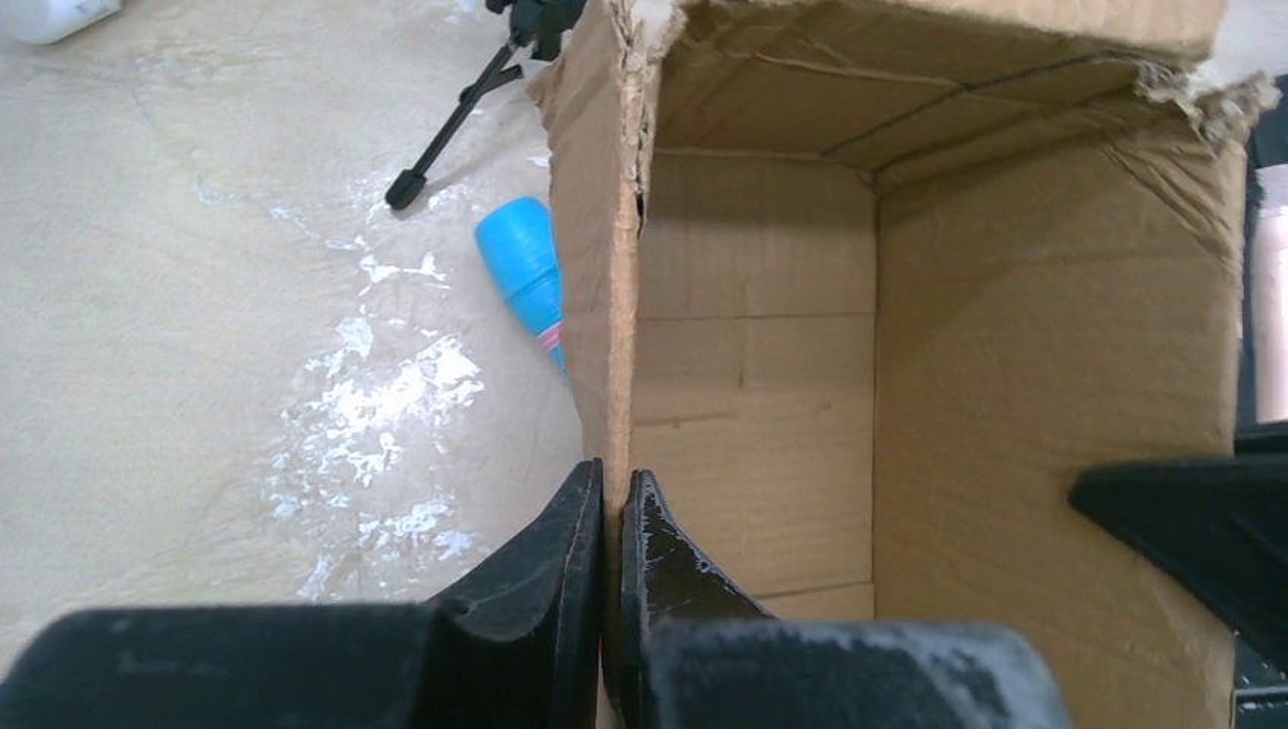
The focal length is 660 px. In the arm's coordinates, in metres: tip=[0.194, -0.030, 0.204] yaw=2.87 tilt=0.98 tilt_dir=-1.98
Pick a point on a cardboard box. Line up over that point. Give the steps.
Cardboard box: at (896, 196)
Spot straight below the gripper: (561, 460)
Offset right in the picture ~ 0.121 m
Offset up in the picture ~ 0.105 m
Picture right, in the arm's axes = (cos(yaw), sin(yaw)) = (cos(2.87), sin(2.87)) = (-0.963, 0.268)
Picture up, in the arm's axes = (-sin(yaw), cos(yaw)) = (-0.268, -0.963)
Move = offset right * picture right + offset up * picture up = 0.121 * (-0.963, 0.268) + 0.105 * (-0.268, -0.963) = (-0.145, -0.069) m
New position = tip + move = (0.194, -0.030) + (-0.145, -0.069) = (0.049, -0.099) m
Length of the move = sqrt((-0.145)**2 + (-0.069)**2) = 0.161 m
Lined up already (within 0.02 m)? 0.161 >= 0.02, so no
